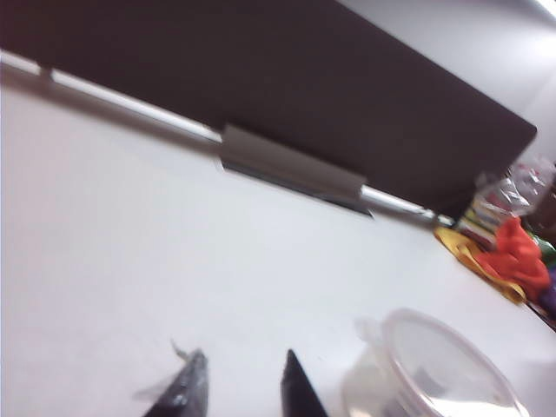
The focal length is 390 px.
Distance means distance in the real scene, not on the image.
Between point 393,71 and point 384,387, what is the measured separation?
2.003ft

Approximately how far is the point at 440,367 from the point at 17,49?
2.483 feet

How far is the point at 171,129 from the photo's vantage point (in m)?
0.762

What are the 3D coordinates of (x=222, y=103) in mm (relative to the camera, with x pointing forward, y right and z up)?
(762, -121, 204)

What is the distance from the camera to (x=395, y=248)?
0.807m

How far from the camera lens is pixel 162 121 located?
2.536ft

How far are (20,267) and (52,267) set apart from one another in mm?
25

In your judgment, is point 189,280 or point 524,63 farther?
point 524,63

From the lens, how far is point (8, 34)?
2.031ft

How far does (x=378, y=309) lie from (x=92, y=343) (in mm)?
386

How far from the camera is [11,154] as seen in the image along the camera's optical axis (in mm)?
466

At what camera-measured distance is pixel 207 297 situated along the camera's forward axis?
0.420 metres

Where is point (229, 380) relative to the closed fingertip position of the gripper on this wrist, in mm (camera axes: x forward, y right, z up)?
(252, -39, -112)

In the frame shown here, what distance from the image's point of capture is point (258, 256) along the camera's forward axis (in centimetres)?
53.5

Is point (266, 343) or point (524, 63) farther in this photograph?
point (524, 63)

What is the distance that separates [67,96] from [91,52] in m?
0.085

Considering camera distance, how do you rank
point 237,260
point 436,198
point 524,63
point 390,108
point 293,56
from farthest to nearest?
point 524,63, point 436,198, point 390,108, point 293,56, point 237,260

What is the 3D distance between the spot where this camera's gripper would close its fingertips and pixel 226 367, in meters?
0.286

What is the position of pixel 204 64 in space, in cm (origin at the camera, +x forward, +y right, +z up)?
(71.2, -14.5, 26.1)

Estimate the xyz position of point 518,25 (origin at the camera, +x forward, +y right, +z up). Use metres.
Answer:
(1.263, 0.744, 0.588)

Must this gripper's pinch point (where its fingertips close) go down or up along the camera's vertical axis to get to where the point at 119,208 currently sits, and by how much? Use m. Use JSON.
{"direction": "up", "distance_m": 0.039}

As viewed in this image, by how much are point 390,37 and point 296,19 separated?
19.1 cm

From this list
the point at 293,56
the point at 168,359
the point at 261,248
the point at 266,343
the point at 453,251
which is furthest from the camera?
the point at 453,251

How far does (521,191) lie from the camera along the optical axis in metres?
1.036

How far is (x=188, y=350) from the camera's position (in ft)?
1.156

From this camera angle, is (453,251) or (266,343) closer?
(266,343)

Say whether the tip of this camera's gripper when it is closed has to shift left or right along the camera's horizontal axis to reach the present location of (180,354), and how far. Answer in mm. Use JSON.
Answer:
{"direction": "left", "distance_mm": 82}
